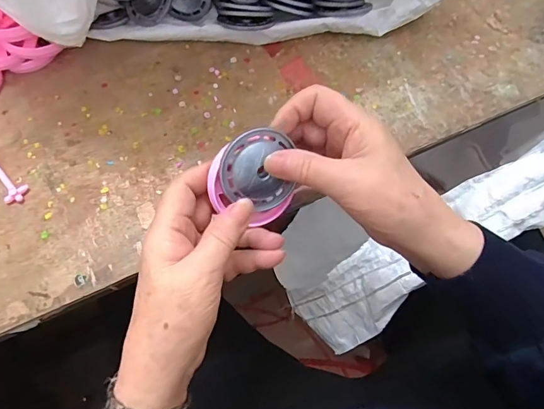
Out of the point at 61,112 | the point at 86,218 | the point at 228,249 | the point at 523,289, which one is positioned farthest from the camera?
the point at 61,112

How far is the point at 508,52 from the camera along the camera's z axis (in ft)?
1.372

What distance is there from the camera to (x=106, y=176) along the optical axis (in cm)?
33.9

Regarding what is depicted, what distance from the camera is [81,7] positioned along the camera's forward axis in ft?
1.082

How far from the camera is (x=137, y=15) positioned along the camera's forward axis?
1.278 ft

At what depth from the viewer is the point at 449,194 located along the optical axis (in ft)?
1.228

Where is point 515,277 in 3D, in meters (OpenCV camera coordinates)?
(0.162, 0.048, 0.269)

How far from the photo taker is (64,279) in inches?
11.81

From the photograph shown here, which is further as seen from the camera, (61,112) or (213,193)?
(61,112)

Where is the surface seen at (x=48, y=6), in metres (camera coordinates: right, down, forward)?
(-0.187, -0.166, 0.311)

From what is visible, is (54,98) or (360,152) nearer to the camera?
(360,152)

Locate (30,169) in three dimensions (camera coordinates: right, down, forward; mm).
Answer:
(-218, -32, 337)

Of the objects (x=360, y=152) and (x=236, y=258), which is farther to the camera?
(x=236, y=258)

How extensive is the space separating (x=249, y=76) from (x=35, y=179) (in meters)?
0.224

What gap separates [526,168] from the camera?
35.5 cm

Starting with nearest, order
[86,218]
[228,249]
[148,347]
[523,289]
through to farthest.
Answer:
1. [148,347]
2. [228,249]
3. [523,289]
4. [86,218]

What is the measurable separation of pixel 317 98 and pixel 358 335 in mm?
266

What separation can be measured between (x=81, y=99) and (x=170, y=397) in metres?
0.292

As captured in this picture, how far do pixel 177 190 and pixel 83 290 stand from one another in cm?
12.5

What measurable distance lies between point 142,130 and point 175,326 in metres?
0.211

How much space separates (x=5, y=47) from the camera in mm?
356

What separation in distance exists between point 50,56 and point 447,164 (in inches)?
25.95

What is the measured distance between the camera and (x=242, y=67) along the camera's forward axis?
15.56 inches
